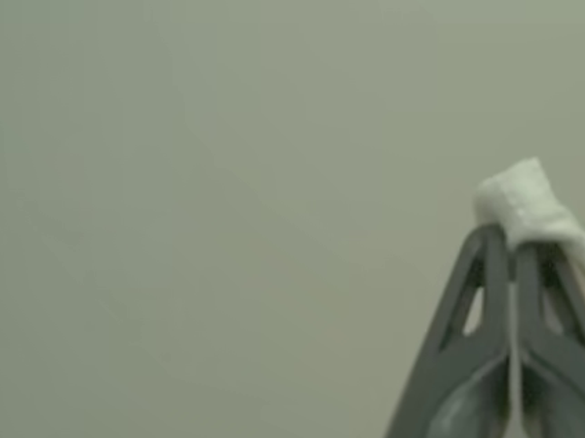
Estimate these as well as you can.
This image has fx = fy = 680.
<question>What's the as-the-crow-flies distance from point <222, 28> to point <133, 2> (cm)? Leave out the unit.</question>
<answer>5.0</answer>
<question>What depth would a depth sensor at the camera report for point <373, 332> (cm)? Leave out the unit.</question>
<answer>45.9</answer>
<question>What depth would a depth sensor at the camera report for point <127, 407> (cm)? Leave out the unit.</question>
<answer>46.6</answer>
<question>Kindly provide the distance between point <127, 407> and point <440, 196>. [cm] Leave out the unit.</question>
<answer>23.0</answer>
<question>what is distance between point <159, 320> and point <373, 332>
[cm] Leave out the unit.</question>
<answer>12.9</answer>
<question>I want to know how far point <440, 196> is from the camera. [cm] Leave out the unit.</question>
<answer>44.6</answer>
